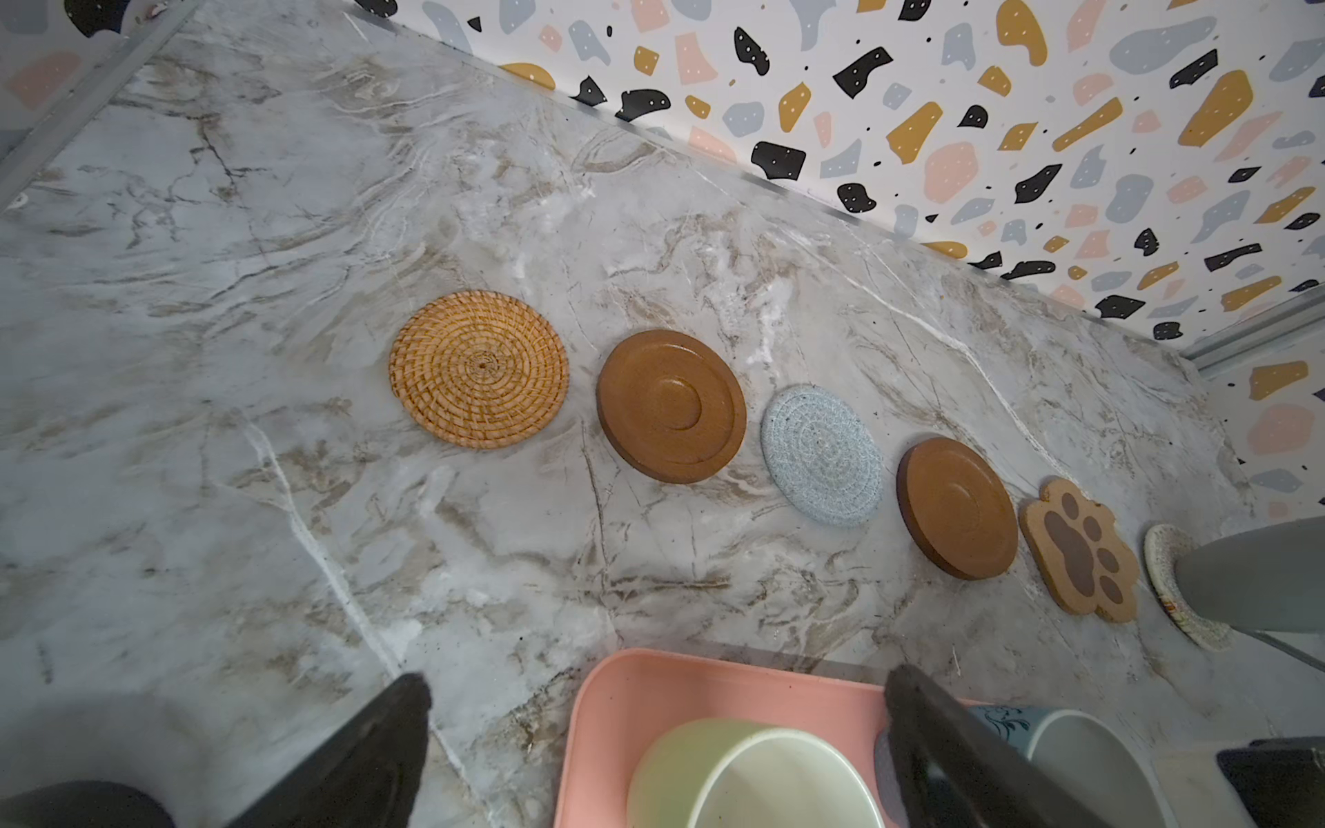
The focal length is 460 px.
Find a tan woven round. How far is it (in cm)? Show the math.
Pixel: (480, 372)
Edges: (421, 310), (539, 429)
Apparent size = √((539 - 421)² + (429 - 310)²) = 168 px
Actual size ≈ 10.5 cm
Depth = focal length · actual size / apparent size = 460 · 10.5 / 168 = 28.8 cm
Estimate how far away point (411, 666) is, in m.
0.23
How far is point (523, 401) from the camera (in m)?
0.30
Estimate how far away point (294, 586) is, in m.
0.23
